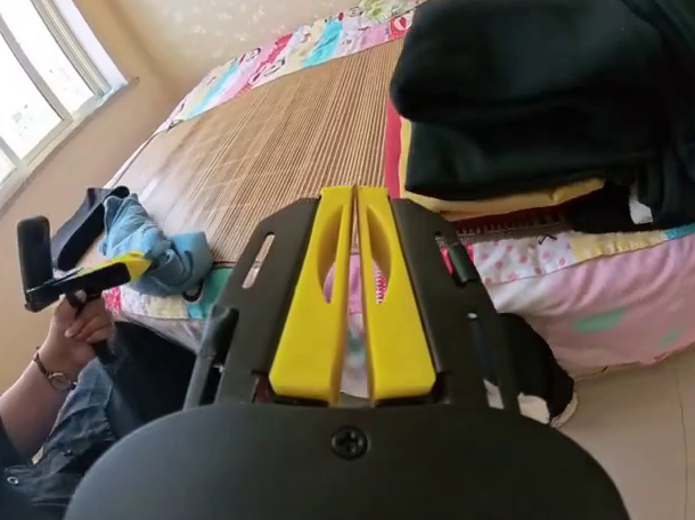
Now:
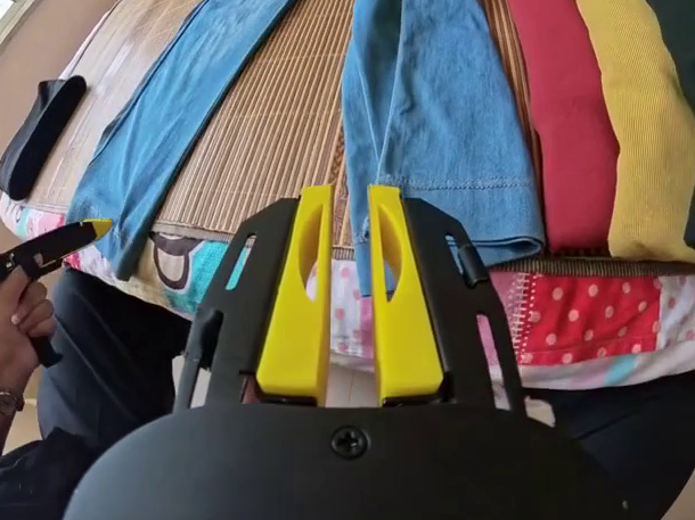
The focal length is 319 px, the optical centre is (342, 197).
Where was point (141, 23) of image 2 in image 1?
[174, 153]
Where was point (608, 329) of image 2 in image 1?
hidden
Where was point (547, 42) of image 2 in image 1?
[390, 137]
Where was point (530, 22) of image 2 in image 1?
[387, 129]
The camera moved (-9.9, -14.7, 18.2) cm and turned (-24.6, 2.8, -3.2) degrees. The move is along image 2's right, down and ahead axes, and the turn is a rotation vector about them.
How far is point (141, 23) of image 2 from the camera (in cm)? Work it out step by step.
Match in image 1: (174, 153)
Lens distortion: too large to triangulate
Estimated depth ≈ 66.8 cm
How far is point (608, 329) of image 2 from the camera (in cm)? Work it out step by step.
Match in image 1: hidden, so can't triangulate
Estimated depth ≈ 16.4 cm
